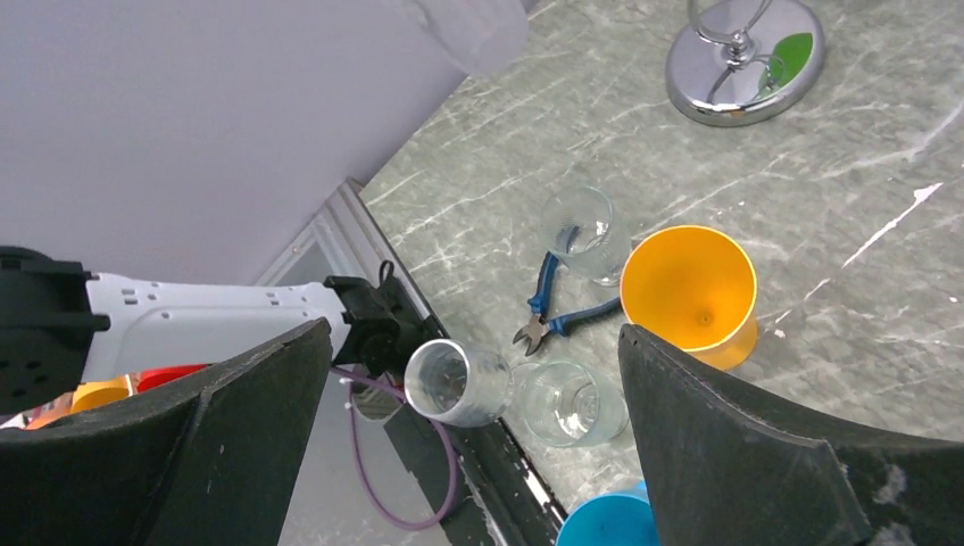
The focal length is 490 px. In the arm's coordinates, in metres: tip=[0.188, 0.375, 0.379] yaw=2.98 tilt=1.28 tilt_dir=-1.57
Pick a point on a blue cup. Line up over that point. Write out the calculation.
Blue cup: pixel (611, 522)
Spot straight below the gripper: (683, 417)
Error right in the image ≈ -0.037 m
Error up in the image ≈ -0.076 m
Image right, in the arm's axes = (cos(yaw), sin(yaw)) = (cos(2.98), sin(2.98)) = (-0.987, 0.161)
Image up, in the arm's axes = (-sin(yaw), cos(yaw)) = (-0.161, -0.987)
Move = error right × image right + error up × image up = -0.037 × (-0.987, 0.161) + (-0.076) × (-0.161, -0.987) = (0.049, 0.069) m
New position = tip + move = (0.188, 0.375) + (0.049, 0.069) = (0.237, 0.444) m
Distance to move = √(0.049² + 0.069²) = 0.085 m
Already lined up (within 0.02 m)? 0.085 ≥ 0.02, so no
